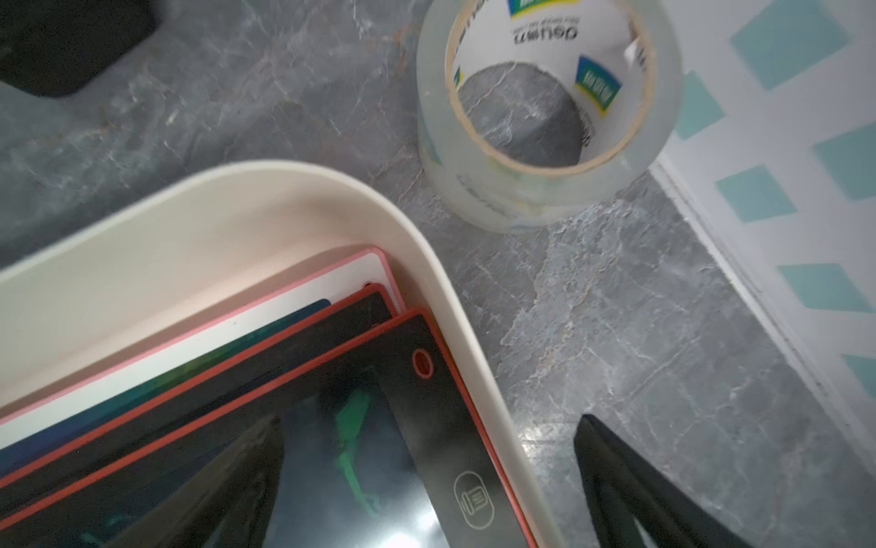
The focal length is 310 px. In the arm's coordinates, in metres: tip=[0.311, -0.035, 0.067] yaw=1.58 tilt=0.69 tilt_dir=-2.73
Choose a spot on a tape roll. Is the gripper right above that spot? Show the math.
Tape roll: pixel (603, 44)
Spot straight below the gripper: (470, 396)
Gap right in the image ≈ 0.065 m
Gap up in the image ≈ 0.149 m
Image right, in the arm's axes = (cos(yaw), sin(yaw)) = (cos(1.58), sin(1.58)) = (-0.009, 1.000)
Image up, in the arm's axes = (-sin(yaw), cos(yaw)) = (-1.000, -0.009)
Move = gap right × image right + gap up × image up = 0.065 × (-0.009, 1.000) + 0.149 × (-1.000, -0.009) = (-0.150, 0.064) m
Target = tip + move = (0.311, -0.035) + (-0.150, 0.064) = (0.161, 0.029) m
Length of the move = √((-0.150)² + 0.064²) = 0.163 m
Lined up (within 0.02 m)? 0.163 ≥ 0.02, so no
